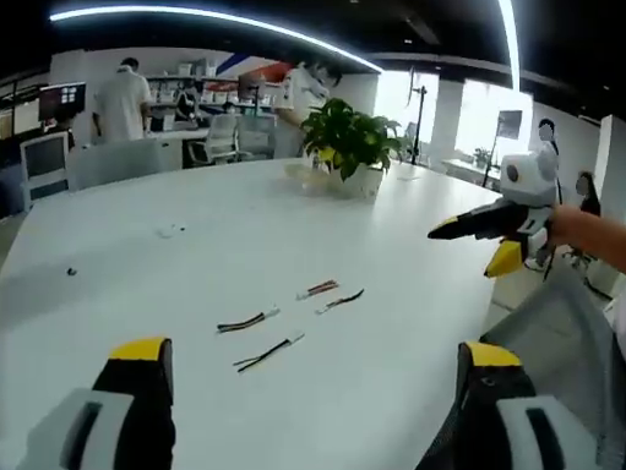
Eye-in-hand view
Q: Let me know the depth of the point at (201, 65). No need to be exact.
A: about 184 inches
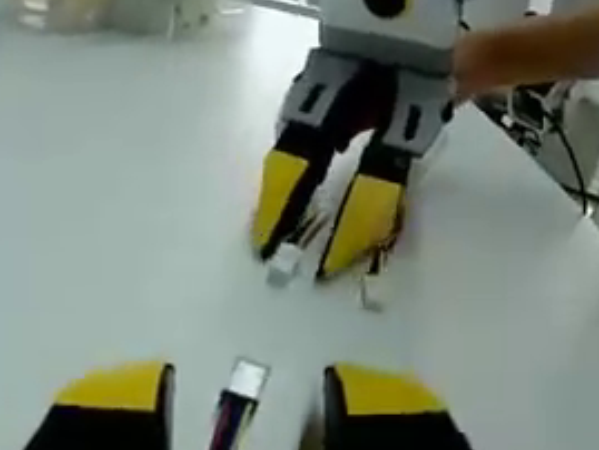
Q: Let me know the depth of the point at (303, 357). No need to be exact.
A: about 6 inches
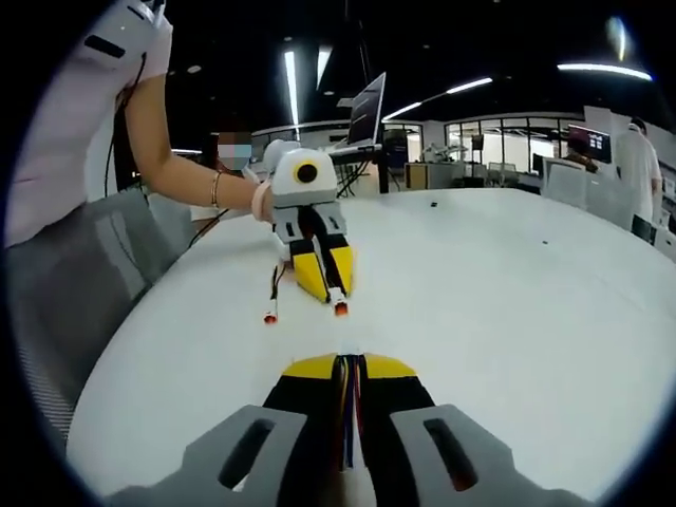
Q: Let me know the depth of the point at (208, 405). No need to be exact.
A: about 4 inches
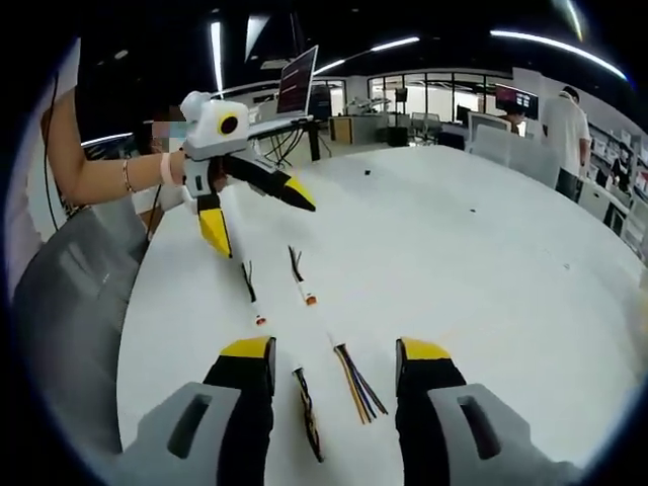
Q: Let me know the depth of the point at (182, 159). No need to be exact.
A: about 8 inches
